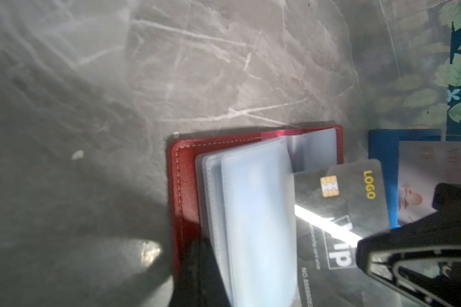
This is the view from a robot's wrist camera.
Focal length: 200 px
The side of the gripper that the blue tray at pixel x=381, y=153 is on is the right.
The approach depth from the fingertips to the blue tray at pixel x=381, y=153 is about 119 mm.
The alignment correction needed for the pale sleeves at pixel x=254, y=218 in the gripper's own frame is 28 mm to the right and 6 mm up.
The approach-axis offset between the TCP and the pale sleeves at pixel x=254, y=218 is 12 mm.
In the pointing direction, the distance still to close between the jaws and the pale card at pixel x=429, y=172 is 98 mm.
To line up with the pale card at pixel x=429, y=172, the gripper must shift right.
